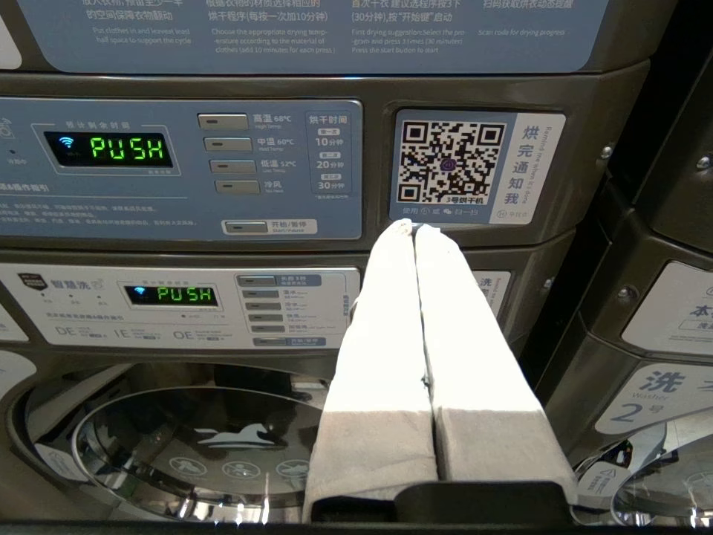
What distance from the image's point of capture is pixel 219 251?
35.5 centimetres

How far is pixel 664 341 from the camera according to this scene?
17.03 inches

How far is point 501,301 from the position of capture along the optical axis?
411 mm

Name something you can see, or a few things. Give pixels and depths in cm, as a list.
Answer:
- control panel (131, 168): 30.2 cm

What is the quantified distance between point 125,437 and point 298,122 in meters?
0.55

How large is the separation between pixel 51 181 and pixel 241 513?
64.2 centimetres

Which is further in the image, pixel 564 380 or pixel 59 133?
pixel 564 380

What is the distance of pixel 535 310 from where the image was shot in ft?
1.44

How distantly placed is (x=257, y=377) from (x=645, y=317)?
1.235 feet

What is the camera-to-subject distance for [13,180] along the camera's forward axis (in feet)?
1.03

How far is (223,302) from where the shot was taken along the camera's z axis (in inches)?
15.53

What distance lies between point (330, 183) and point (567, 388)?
38.8 centimetres

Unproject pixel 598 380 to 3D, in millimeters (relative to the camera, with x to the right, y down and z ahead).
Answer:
(252, 118, 501)

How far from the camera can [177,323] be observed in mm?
416

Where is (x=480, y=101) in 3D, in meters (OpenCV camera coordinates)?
(0.070, -0.094, 0.275)

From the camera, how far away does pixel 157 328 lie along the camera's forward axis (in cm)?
42.3

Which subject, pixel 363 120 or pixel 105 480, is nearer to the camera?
pixel 363 120

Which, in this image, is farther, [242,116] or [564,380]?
[564,380]
